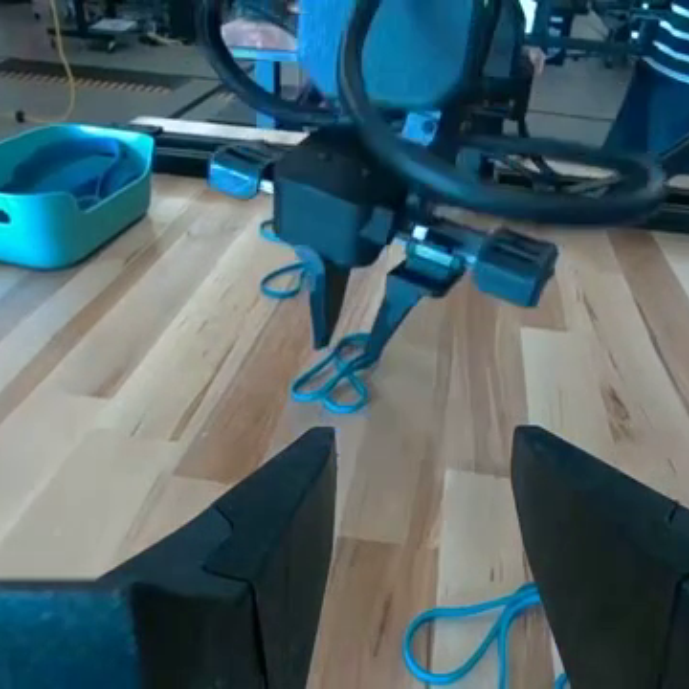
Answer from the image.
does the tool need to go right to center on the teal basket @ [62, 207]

nope

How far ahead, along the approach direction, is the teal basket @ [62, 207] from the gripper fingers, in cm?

32 centimetres

